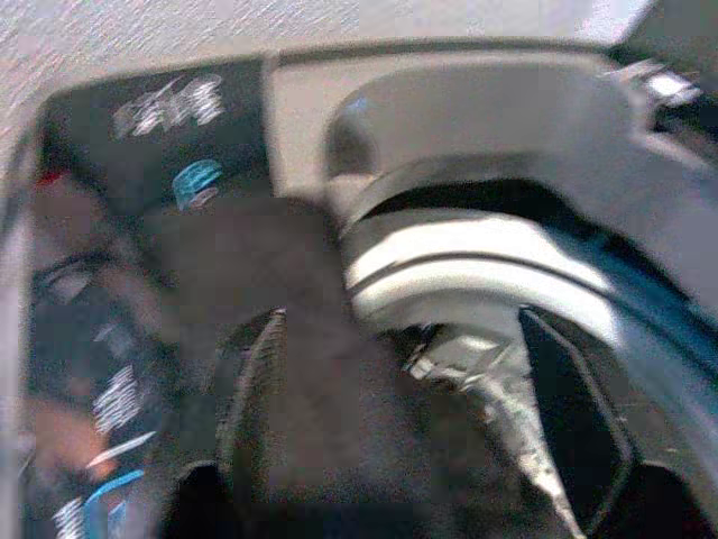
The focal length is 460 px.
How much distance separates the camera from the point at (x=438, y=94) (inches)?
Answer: It's about 10.8 inches away.
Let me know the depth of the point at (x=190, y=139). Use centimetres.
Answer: 20.5 centimetres or so.
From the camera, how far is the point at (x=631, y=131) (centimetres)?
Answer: Somewhere near 30.6 centimetres.
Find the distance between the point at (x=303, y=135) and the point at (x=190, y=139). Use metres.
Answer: approx 0.051 metres
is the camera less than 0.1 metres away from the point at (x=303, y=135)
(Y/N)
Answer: N
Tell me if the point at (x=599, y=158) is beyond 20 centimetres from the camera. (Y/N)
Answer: Y
